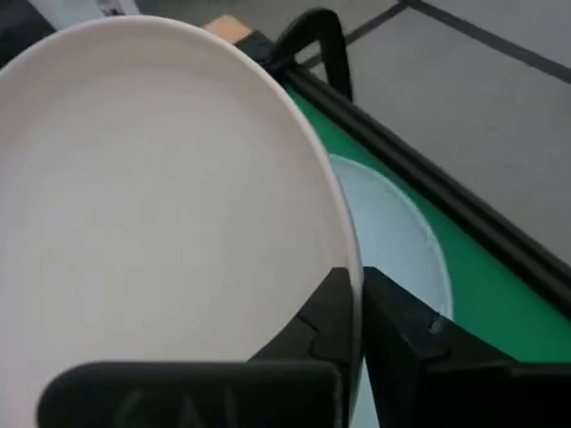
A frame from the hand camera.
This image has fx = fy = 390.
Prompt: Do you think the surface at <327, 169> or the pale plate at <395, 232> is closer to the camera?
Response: the surface at <327, 169>

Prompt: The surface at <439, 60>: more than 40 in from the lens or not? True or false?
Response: true

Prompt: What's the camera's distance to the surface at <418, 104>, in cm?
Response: 136.5 cm

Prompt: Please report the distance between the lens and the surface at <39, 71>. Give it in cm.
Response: 14.8 cm

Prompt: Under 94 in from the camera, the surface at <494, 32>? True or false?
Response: true

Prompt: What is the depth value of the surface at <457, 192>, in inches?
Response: 10.3 in

